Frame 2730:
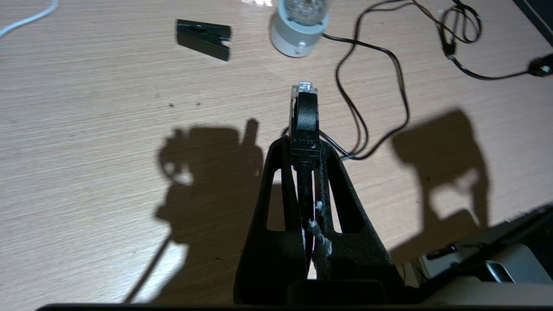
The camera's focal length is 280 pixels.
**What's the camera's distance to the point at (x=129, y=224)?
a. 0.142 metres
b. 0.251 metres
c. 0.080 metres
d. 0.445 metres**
b. 0.251 metres

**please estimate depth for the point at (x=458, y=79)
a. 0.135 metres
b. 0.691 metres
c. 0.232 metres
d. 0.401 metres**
d. 0.401 metres

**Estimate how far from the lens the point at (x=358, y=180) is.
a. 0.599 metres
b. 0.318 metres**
b. 0.318 metres

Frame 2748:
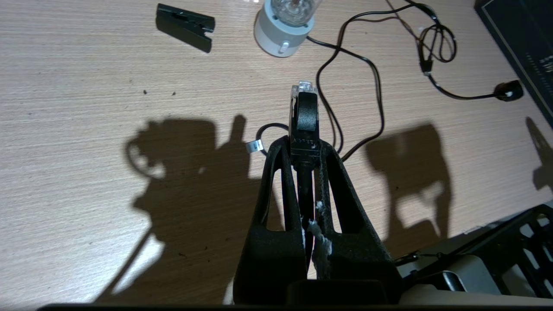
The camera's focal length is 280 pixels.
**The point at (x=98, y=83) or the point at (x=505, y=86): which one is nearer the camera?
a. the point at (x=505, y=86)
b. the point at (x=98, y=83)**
b. the point at (x=98, y=83)

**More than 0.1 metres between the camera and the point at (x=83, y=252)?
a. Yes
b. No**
a. Yes

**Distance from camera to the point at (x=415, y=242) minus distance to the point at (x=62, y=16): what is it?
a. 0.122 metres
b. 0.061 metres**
b. 0.061 metres

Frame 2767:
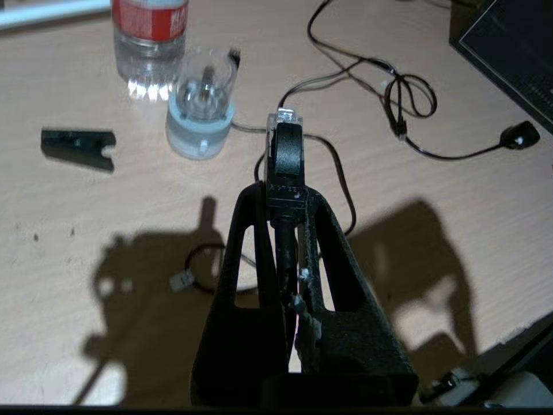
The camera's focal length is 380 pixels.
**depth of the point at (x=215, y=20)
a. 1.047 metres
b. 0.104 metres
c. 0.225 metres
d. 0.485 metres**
d. 0.485 metres

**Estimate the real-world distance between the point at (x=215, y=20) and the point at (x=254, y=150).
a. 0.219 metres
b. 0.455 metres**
a. 0.219 metres

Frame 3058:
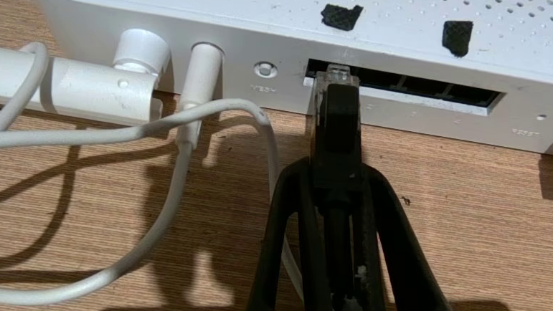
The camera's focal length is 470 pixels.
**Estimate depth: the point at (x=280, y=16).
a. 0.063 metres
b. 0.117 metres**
b. 0.117 metres

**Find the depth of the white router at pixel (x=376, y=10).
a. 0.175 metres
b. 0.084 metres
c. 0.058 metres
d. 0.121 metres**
d. 0.121 metres

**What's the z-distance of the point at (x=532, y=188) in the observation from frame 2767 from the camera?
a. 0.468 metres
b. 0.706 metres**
a. 0.468 metres

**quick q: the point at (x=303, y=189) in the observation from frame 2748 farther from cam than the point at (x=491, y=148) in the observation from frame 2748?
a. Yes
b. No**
b. No

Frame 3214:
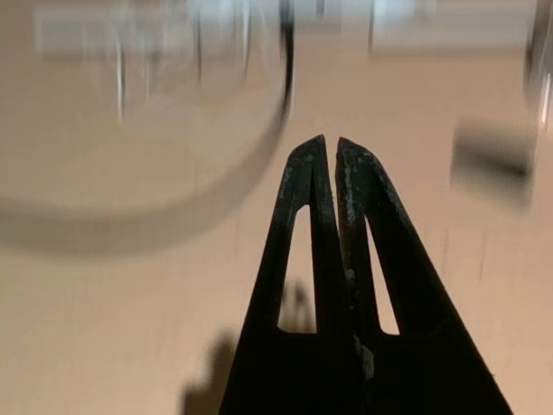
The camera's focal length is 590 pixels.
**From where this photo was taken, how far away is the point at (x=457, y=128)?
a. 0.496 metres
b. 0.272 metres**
a. 0.496 metres

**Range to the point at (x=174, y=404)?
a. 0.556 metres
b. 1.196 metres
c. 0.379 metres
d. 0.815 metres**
c. 0.379 metres

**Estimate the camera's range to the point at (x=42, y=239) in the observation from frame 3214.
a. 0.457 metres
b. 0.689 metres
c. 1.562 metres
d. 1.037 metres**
a. 0.457 metres

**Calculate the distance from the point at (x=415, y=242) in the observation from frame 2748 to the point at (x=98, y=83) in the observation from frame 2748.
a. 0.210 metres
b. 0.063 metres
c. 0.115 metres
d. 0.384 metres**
d. 0.384 metres

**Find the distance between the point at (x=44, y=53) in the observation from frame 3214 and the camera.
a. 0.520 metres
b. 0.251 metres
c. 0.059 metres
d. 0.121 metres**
a. 0.520 metres

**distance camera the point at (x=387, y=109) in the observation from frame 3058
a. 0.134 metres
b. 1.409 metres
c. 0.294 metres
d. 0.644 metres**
a. 0.134 metres

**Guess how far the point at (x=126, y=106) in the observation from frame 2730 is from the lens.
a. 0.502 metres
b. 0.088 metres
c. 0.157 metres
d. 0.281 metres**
d. 0.281 metres

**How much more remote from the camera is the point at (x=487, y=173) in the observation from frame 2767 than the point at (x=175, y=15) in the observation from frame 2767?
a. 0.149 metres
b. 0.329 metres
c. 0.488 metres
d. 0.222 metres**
a. 0.149 metres

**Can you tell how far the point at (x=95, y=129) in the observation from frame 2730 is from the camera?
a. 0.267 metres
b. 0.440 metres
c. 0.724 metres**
a. 0.267 metres

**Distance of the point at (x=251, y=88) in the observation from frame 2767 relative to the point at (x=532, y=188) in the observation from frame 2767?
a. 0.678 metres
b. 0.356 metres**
b. 0.356 metres

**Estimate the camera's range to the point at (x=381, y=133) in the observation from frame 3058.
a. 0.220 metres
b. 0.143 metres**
b. 0.143 metres

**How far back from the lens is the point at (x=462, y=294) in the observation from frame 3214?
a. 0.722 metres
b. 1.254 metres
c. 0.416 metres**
c. 0.416 metres

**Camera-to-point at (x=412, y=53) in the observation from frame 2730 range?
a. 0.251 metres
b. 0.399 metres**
b. 0.399 metres

